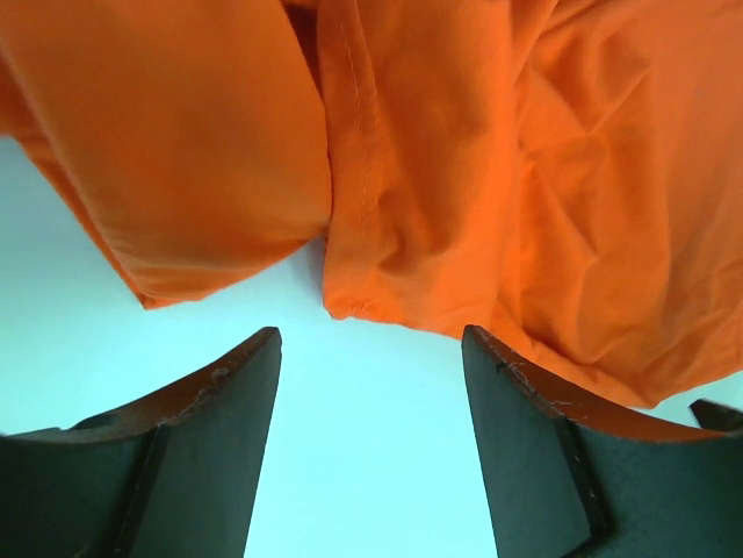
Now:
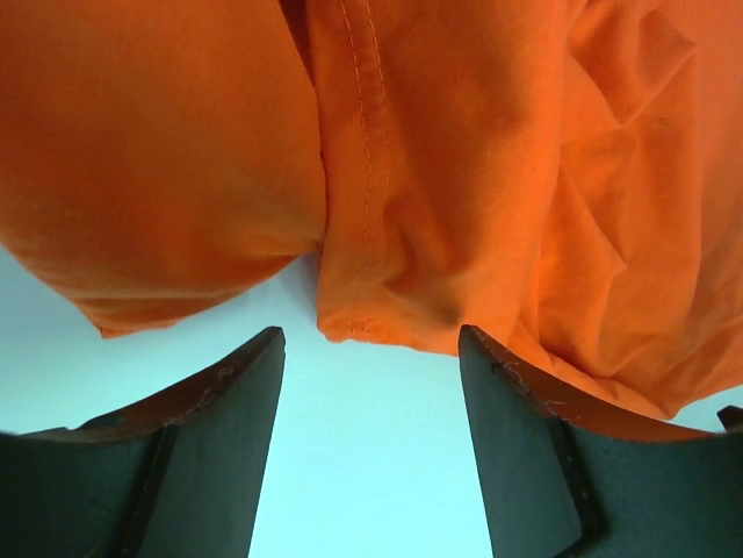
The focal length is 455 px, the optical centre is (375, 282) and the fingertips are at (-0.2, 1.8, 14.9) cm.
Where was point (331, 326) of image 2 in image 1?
[335, 303]
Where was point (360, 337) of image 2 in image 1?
[360, 315]
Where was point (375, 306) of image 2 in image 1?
[372, 285]
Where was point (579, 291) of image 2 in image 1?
[556, 281]
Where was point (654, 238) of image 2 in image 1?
[626, 236]
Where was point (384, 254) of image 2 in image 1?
[379, 238]
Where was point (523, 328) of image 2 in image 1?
[503, 310]
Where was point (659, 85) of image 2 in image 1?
[620, 98]
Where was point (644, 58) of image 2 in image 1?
[605, 75]
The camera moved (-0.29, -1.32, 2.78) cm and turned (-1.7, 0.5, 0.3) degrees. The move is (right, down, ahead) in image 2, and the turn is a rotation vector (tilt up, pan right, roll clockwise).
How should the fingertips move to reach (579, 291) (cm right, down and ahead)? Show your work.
In image 1: (556, 281)
Lens distortion: small
Corrected for the turn = (556, 281) rotated by (1.7, -0.5, -0.3) degrees = (551, 267)
Shift in x = 551 - 579 = -28 px
Pixels from centre = 551 - 375 = 176 px
Depth = (focal length · move right - pixels from centre · move ahead) / shift = (455 · (-0.29) - 176 · 2.78) / (-28) = (-131.95 - 489.28) / (-28) = -621.23 / (-28) = 22.2 cm
Right of the camera = (x - centre x) · depth / focal length = (579 - 375) · 22.2 / 455 = 10.0 cm
Down from the camera = (y - centre y) · depth / focal length = (291 - 282) · 22.2 / 455 = 0.4 cm
Offset = (right, down, depth) - fingertips = (10.0, 0.4, 22.2) - (-0.2, 1.8, 14.9) = (10.2, -1.4, 7.3) cm
Between the fingers? no
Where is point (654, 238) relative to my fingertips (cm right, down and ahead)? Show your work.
In image 1: (626, 236)
Lens distortion: small
Corrected for the turn = (626, 236) rotated by (1.7, -0.5, -0.3) degrees = (621, 221)
Shift in x = 621 - 654 = -33 px
Pixels from centre = 621 - 375 = 246 px
Depth = (focal length · move right - pixels from centre · move ahead) / shift = (455 · (-0.29) - 246 · 2.78) / (-33) = (-131.95 - 683.88) / (-33) = -815.83 / (-33) = 24.7 cm
Right of the camera ≈ 15.3 cm
Down from the camera ≈ -2.4 cm
Offset = (right, down, depth) - fingertips = (15.3, -2.4, 24.7) - (-0.2, 1.8, 14.9) = (15.5, -4.2, 9.8) cm
Between the fingers? no
